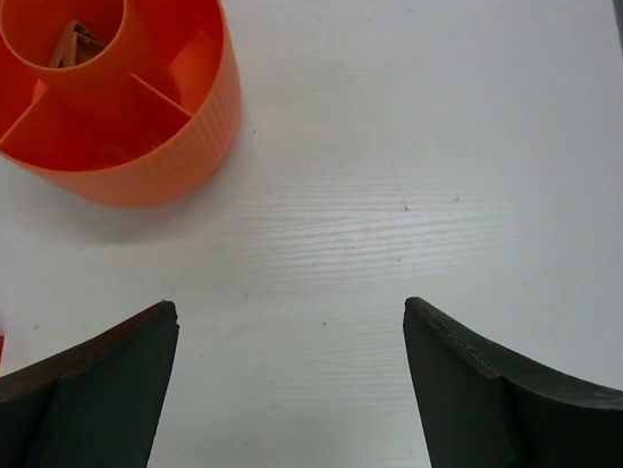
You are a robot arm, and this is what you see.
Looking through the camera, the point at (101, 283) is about 12 in away.
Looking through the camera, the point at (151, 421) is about 5 in away.
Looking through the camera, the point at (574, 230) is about 13 in away.
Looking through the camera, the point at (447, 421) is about 4 in away.
